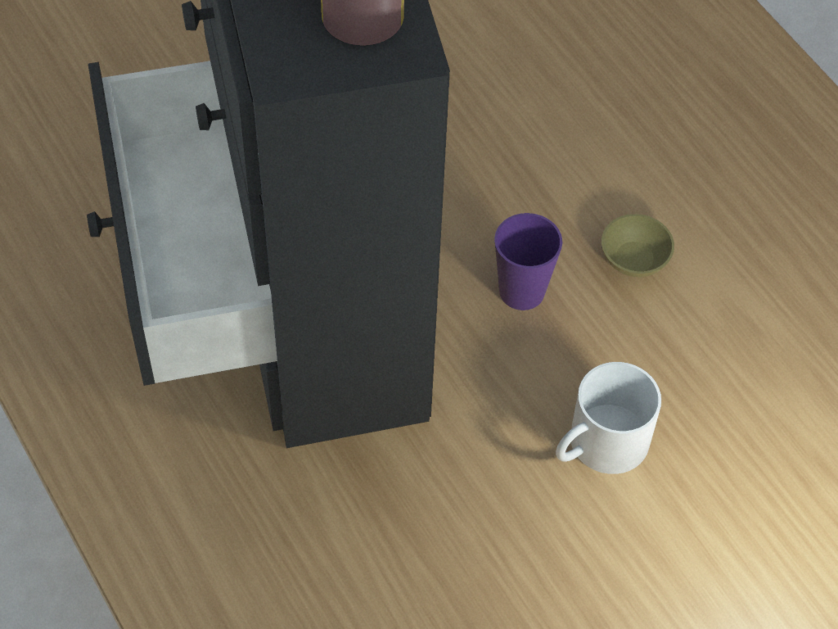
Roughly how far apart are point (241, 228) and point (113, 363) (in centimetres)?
23.6

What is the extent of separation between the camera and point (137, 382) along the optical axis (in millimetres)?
1959

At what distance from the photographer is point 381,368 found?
5.966 feet

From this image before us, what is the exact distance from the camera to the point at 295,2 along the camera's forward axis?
4.872 feet

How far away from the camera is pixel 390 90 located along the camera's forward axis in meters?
1.44

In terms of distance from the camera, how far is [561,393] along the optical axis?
1963mm

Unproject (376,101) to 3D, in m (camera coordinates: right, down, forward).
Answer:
(-0.036, -0.182, 1.449)

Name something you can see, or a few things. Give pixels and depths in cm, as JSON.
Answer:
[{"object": "cup", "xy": [526, 249], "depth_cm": 201.7}, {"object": "mug", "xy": [613, 409], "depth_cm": 194.8}]

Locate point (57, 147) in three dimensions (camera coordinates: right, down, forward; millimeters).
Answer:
(-455, -210, 2144)

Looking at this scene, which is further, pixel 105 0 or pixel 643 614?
pixel 105 0

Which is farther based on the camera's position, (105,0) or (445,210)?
(105,0)

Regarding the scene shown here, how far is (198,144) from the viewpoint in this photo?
6.390 ft

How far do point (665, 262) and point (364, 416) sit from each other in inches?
16.42

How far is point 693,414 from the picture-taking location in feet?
6.40

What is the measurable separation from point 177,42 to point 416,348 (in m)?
0.67

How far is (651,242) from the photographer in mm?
2073

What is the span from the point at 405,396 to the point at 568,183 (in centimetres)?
41.1

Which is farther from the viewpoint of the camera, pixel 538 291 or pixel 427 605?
pixel 538 291
